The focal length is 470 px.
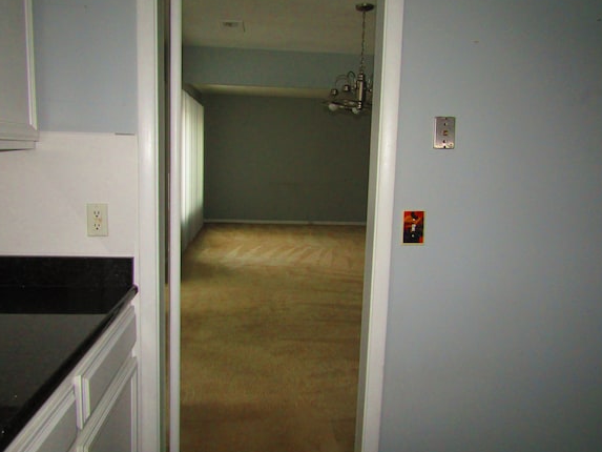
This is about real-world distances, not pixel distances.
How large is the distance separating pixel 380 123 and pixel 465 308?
2.53 feet

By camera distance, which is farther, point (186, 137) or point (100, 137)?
point (186, 137)

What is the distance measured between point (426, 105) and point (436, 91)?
0.20 ft

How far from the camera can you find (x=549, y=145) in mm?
1743

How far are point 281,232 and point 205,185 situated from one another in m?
1.85

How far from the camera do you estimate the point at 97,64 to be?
1.53 meters

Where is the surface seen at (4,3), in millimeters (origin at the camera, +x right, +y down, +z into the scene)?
(-801, -601, 1251)

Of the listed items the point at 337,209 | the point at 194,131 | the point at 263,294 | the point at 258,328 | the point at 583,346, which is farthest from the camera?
the point at 337,209

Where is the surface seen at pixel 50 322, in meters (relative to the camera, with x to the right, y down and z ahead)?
(-0.70, 0.27, 1.31)

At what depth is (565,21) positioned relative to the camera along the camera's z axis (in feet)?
5.53

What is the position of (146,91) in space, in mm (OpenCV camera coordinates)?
(-509, -441, 1537)

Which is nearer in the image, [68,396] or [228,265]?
[68,396]

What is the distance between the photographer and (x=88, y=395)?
1185 millimetres

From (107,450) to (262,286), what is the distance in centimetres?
349

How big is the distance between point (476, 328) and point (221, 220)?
7.58 m

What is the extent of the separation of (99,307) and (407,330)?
1.08 m

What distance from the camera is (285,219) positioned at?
9.19 m

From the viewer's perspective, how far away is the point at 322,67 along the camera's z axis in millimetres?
5771

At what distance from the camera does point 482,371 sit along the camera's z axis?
185 cm

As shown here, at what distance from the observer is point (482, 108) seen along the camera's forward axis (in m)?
1.69

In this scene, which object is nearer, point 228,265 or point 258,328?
point 258,328

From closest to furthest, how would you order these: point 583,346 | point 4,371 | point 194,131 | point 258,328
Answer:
point 4,371 < point 583,346 < point 258,328 < point 194,131

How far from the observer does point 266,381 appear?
2.85m
